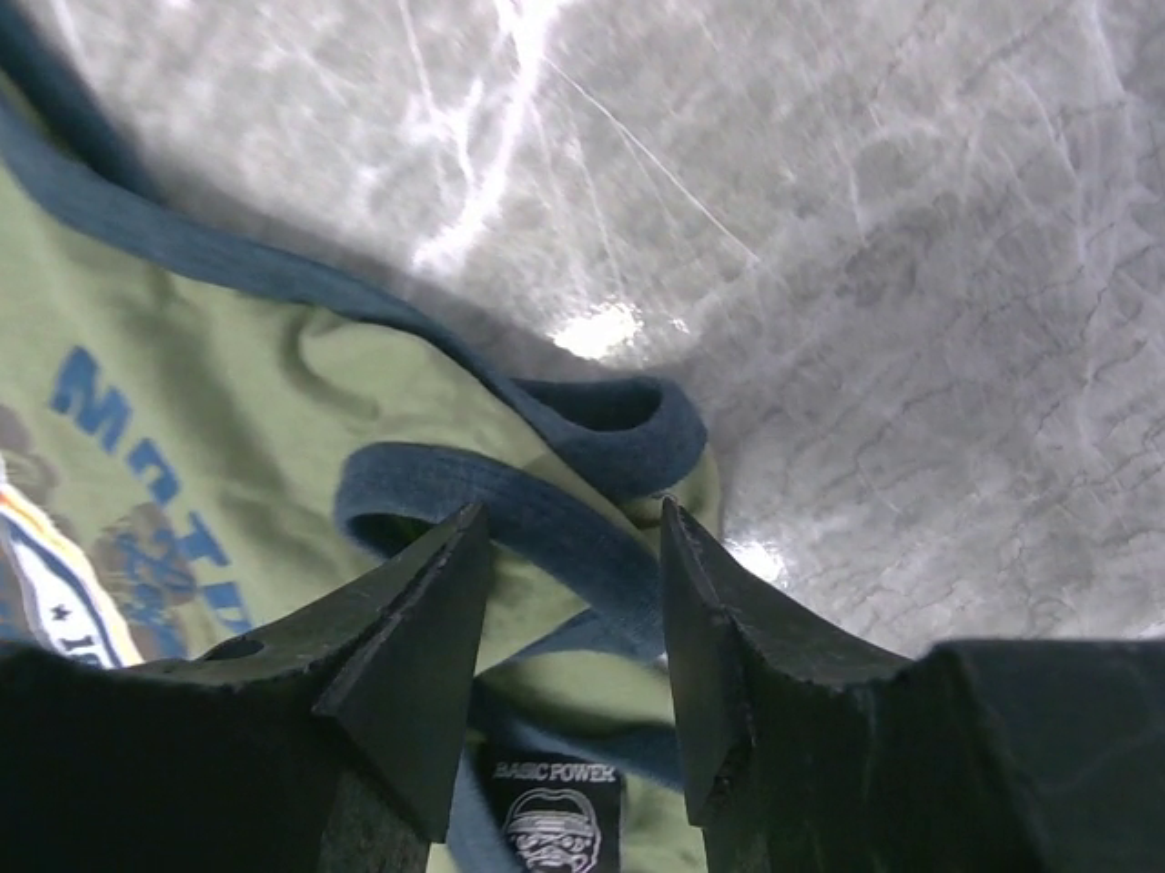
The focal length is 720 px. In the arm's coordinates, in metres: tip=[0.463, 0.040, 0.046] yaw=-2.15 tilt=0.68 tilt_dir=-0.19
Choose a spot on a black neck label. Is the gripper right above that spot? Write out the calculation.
Black neck label: at (556, 804)
Going straight down, the gripper lands at: (574, 518)
Gap right in the image ≈ -0.012 m
Gap up in the image ≈ -0.090 m
Image right, in the arm's axes = (cos(yaw), sin(yaw)) = (cos(-2.15), sin(-2.15)) = (-0.547, -0.837)
Image up, in the arm's axes = (-sin(yaw), cos(yaw)) = (0.837, -0.547)
Move = gap right * image right + gap up * image up = -0.012 * (-0.547, -0.837) + (-0.090) * (0.837, -0.547) = (-0.069, 0.059) m
New position = tip + move = (0.463, 0.040) + (-0.069, 0.059) = (0.394, 0.099) m
Length of the move = sqrt((-0.069)^2 + 0.059^2) = 0.091 m
Lined up (within 0.02 m)? 0.091 >= 0.02, so no
